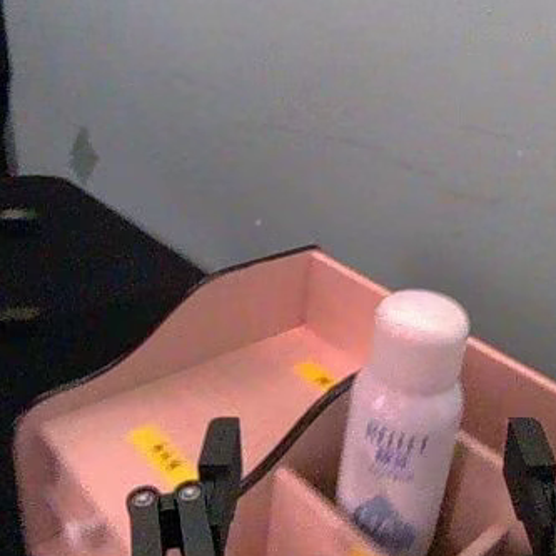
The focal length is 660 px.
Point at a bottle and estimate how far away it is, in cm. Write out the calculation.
Pixel: (404, 414)
Endpoints: (349, 414), (455, 437)
Apparent size = sqrt((455 - 349)**2 + (437 - 414)**2) = 108 px
Physical size ~ 4.1 cm
Depth = focal length * physical size / apparent size = 660 * 4.1 / 108 = 25.1 cm
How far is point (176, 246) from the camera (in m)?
0.713
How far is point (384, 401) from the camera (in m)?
0.243
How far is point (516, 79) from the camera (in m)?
0.394
